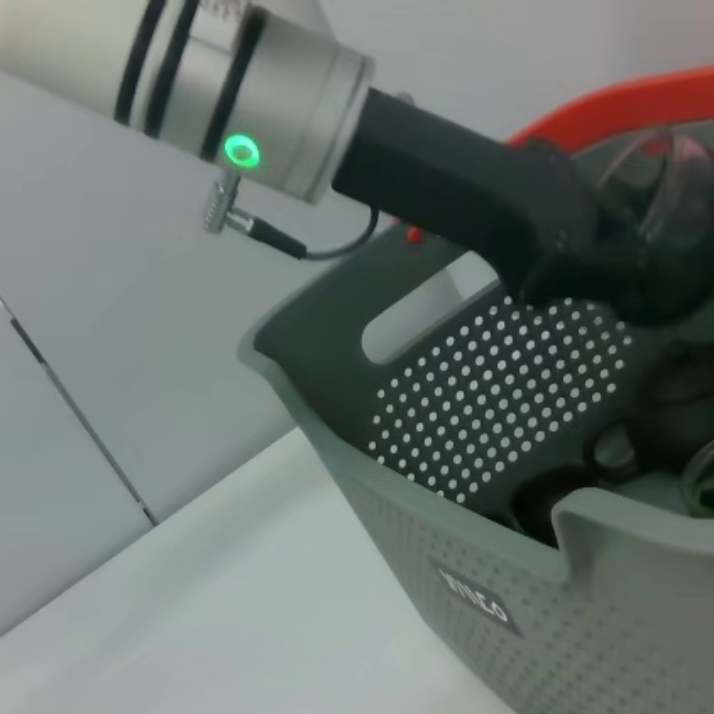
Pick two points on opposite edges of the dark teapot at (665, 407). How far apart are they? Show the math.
Physical size: about 5.0 cm
Edges: (639, 383), (706, 445)
Size in pixels = sqrt((706 - 639)^2 + (445 - 383)^2) = 91 px
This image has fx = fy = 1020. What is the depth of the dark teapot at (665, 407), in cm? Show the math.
Depth = focal length * physical size / size in pixels = 1020 * 5.0 / 91 = 56.0 cm
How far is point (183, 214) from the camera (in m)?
0.81
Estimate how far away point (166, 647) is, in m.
0.69
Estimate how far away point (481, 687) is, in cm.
50.3
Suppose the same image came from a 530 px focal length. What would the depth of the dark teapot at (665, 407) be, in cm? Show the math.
Depth = focal length * physical size / size in pixels = 530 * 5.0 / 91 = 29.1 cm
